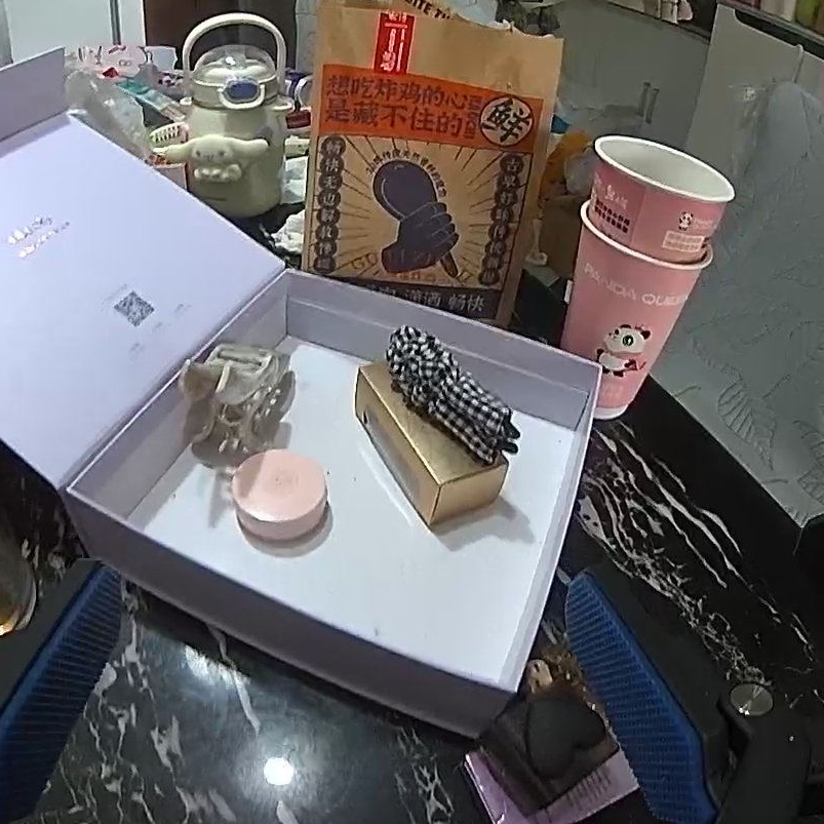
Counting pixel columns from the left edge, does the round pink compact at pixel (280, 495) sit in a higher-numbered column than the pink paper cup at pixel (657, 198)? No
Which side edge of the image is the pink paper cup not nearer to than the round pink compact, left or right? Left
